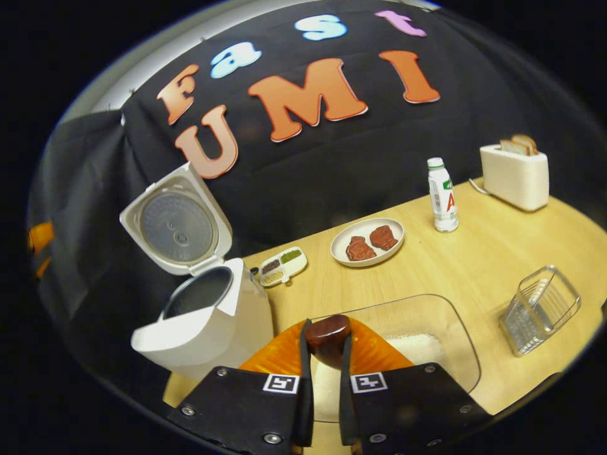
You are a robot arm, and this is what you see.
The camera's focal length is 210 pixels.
The nearer to the camera, of the small divided dish seen at [282, 264] and the white bottle seen at [442, 195], is the white bottle.
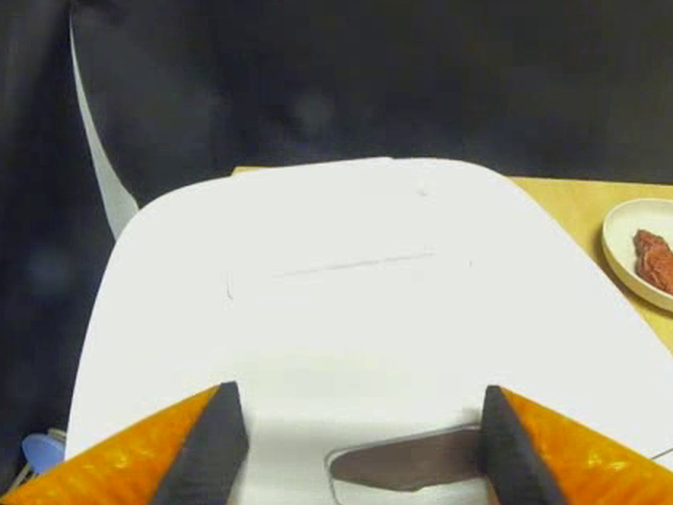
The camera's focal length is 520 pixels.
The nearer to the camera, of the spot at [649, 116] and the spot at [665, 221], is the spot at [665, 221].
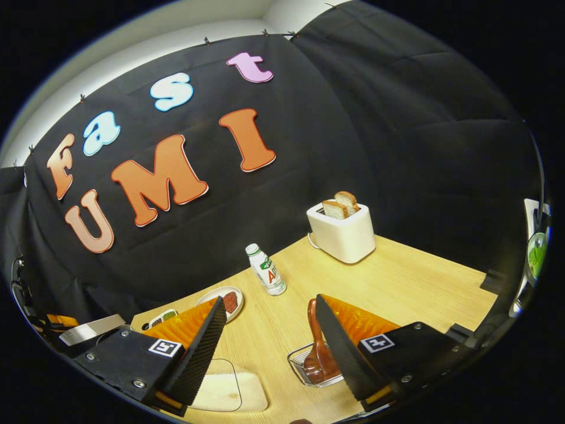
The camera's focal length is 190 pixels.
The nearer to the camera, of the spot at [321, 162] and the spot at [169, 198], is the spot at [169, 198].
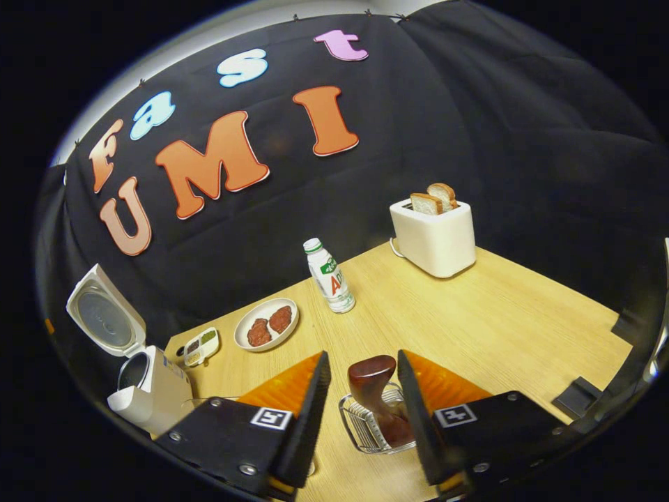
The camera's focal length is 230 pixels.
The nearer to the camera, of the spot at [214, 274] and the table seen at [504, 327], is the table seen at [504, 327].
